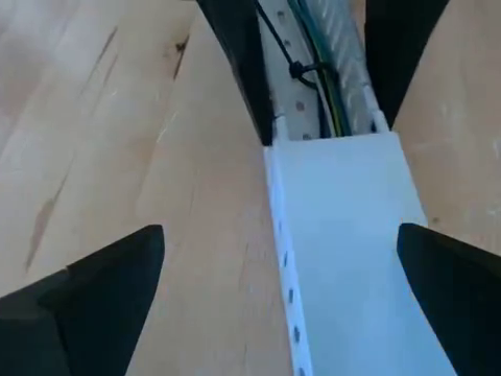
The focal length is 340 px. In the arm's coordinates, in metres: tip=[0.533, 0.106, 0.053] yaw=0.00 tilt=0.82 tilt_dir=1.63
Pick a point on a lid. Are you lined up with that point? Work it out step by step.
Lid: pixel (347, 240)
Spot straight below the gripper: (284, 253)
Error right in the image ≈ 0.022 m
Error up in the image ≈ 0.004 m
Image right, in the arm's axes = (cos(yaw), sin(yaw)) = (cos(0.00), sin(0.00)) = (1.000, 0.000)
Image up, in the arm's axes = (-sin(yaw), cos(yaw)) = (0.000, 1.000)
Move = error right · image right + error up · image up = 0.022 · (1.000, 0.000) + 0.004 · (0.000, 1.000) = (0.022, 0.004) m
Goal = tip + move = (0.533, 0.106) + (0.022, 0.004) = (0.555, 0.110) m
Distance to move = √(0.022² + 0.004²) = 0.022 m
Lined up (within 0.02 m)? 0.022 ≥ 0.02, so no
